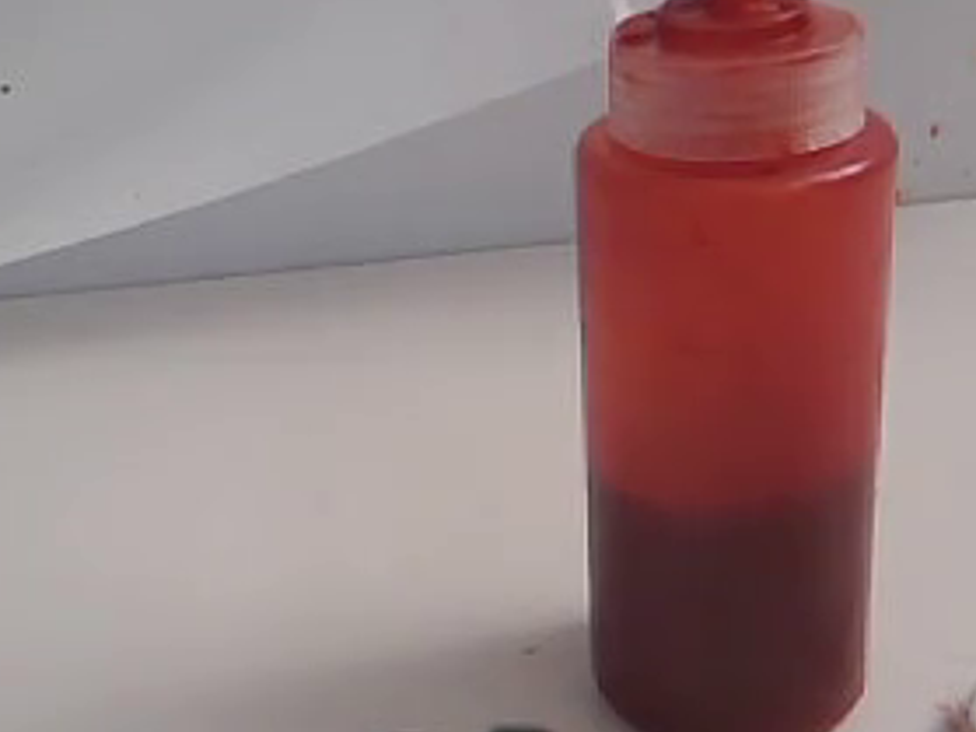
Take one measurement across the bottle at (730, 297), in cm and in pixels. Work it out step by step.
Physical size: about 6.5 cm
Edge pixels: (580, 288), (884, 307)
Size in the image = sqrt((884 - 580)^2 + (307 - 288)^2) = 305 px
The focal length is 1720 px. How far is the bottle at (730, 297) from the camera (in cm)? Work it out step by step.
Distance from the camera = focal length * physical size / size in the image = 1720 * 6.5 / 305 = 36.7 cm
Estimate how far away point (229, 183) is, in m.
0.63
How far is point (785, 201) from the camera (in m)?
0.34
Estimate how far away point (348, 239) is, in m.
0.67
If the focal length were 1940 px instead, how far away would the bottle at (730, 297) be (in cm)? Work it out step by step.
Distance from the camera = focal length * physical size / size in the image = 1940 * 6.5 / 305 = 41.3 cm
